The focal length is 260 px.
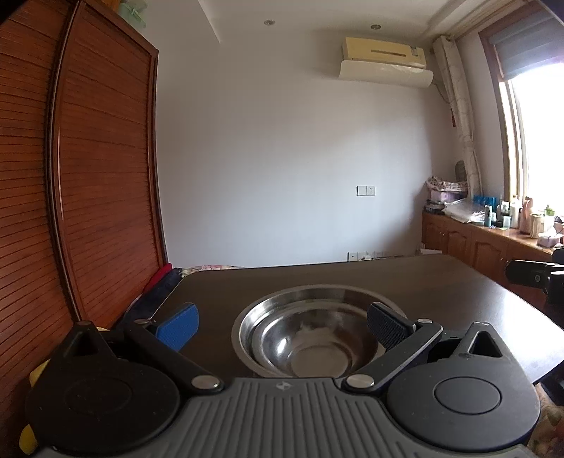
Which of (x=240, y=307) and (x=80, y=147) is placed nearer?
(x=240, y=307)

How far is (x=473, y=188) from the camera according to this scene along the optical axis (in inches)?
69.26

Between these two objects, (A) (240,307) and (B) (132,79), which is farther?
(B) (132,79)

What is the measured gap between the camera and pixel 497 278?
48.56 inches

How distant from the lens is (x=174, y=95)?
202.2 centimetres

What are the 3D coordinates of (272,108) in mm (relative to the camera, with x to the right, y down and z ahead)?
(-109, -1186, 2069)

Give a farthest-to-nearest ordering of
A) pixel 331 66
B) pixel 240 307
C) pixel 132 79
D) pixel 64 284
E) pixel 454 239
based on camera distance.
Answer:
1. pixel 331 66
2. pixel 454 239
3. pixel 132 79
4. pixel 64 284
5. pixel 240 307

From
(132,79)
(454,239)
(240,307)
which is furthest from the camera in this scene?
(454,239)

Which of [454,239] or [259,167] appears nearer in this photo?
[454,239]

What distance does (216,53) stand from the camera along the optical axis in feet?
6.311

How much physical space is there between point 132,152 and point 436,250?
2.330 m

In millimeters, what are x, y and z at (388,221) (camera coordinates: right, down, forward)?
(962, -208, 2297)

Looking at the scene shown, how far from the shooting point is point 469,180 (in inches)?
69.88

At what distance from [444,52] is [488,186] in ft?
4.168

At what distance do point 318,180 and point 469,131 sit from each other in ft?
4.776

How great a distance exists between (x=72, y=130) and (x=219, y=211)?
168.1cm

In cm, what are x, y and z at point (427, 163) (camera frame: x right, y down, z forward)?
(135.3, -76.9, 214.1)

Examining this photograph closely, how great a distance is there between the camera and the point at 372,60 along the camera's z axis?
5.809 feet

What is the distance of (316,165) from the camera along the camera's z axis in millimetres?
2191

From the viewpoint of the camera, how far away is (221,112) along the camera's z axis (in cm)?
207.7

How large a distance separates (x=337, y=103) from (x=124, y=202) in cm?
189.0

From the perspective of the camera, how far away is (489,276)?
131.1 centimetres

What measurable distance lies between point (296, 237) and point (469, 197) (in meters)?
1.610
